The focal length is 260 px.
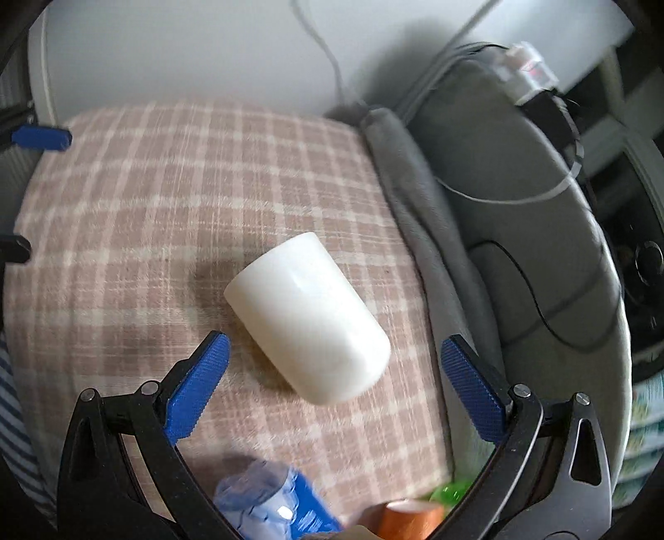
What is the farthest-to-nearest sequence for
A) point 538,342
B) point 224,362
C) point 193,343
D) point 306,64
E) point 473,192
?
point 306,64 → point 473,192 → point 538,342 → point 193,343 → point 224,362

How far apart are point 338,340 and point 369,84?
15.08 inches

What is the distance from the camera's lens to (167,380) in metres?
0.067

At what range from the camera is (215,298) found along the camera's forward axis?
16.6 centimetres

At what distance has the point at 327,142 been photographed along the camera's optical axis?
29.4 centimetres

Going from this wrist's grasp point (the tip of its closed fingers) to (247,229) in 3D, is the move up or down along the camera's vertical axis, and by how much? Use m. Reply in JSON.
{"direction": "up", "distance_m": 0.064}

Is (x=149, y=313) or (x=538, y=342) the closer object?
(x=149, y=313)

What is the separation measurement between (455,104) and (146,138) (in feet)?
1.210

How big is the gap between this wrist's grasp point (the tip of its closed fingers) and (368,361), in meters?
0.024

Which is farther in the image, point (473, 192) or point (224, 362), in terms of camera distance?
point (473, 192)

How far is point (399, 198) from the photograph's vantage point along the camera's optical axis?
0.940 feet

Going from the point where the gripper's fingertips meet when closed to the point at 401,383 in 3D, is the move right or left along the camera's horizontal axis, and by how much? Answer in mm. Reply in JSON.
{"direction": "right", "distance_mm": 61}

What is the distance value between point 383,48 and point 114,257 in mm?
404

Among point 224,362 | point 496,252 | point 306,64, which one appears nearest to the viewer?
point 224,362

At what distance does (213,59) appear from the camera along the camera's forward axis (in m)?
0.233

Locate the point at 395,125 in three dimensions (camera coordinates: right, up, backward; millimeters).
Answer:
(82, 180, -297)

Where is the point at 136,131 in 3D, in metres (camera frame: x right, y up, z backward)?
(-0.200, 0.133, -0.176)

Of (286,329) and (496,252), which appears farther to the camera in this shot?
(496,252)

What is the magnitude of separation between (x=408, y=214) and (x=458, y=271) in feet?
0.281

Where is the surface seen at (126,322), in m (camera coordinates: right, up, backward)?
(-0.139, -0.041, -0.126)

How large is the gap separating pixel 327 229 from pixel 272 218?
5.4 centimetres

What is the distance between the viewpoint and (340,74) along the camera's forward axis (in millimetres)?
307

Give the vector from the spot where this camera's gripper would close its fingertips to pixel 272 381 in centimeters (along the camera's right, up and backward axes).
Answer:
(-4.5, -4.7, -3.3)

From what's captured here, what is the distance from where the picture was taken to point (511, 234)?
0.217 metres

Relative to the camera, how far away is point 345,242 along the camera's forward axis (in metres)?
0.242

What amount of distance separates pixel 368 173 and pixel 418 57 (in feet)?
0.722

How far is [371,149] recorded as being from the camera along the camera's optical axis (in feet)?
1.055
